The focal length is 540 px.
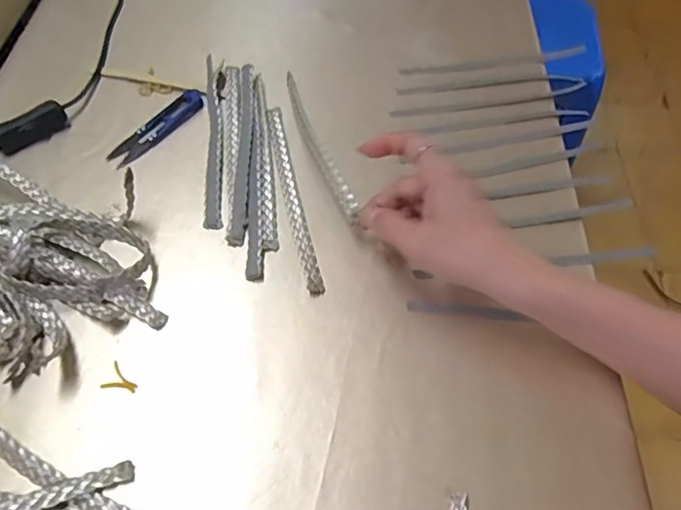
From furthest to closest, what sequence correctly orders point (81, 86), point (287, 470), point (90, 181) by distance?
point (81, 86), point (90, 181), point (287, 470)

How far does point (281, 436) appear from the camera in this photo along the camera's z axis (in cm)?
34.0

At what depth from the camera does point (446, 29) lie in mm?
561

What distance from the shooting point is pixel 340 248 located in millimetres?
416

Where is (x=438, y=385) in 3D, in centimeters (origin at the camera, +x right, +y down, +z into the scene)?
(6.5, 8.7, 36.2)

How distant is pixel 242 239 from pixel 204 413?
13.3cm

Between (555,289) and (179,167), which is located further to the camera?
(179,167)

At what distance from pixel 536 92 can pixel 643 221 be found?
1.11 meters

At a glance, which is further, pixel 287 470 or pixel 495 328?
pixel 495 328

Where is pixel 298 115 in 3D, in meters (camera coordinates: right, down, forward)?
(-0.037, -0.125, 0.487)

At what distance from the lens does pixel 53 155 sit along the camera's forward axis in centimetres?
45.9

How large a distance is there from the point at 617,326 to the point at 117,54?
1.620 feet

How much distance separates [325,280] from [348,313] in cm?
3.1

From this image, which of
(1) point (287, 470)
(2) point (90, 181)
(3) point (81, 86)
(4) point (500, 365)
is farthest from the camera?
(3) point (81, 86)

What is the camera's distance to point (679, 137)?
1.64 m

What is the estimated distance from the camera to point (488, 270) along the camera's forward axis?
332 millimetres

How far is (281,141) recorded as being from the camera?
47.2 cm

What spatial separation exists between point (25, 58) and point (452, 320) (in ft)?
1.55

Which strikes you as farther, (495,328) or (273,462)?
(495,328)

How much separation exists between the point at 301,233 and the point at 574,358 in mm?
215

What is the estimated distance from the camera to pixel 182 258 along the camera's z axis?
16.09 inches

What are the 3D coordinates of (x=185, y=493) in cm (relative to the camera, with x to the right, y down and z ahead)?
(-9.2, 14.1, 32.2)

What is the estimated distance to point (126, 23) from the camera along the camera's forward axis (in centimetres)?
55.2
